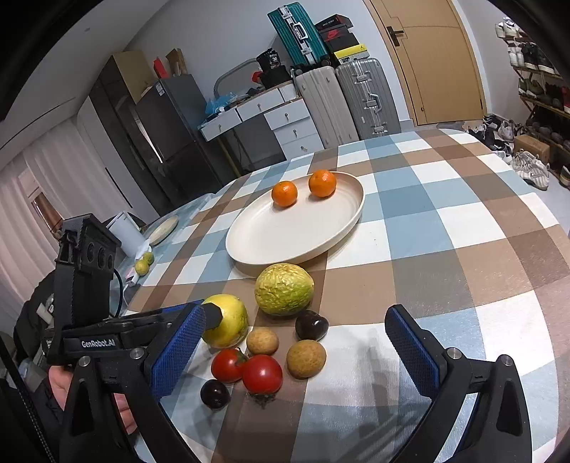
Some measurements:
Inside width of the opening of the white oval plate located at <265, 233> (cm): 19 cm
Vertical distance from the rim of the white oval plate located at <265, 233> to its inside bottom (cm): 2 cm
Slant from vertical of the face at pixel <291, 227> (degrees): 88°
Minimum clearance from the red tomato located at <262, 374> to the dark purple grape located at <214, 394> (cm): 2 cm
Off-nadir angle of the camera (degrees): 59°
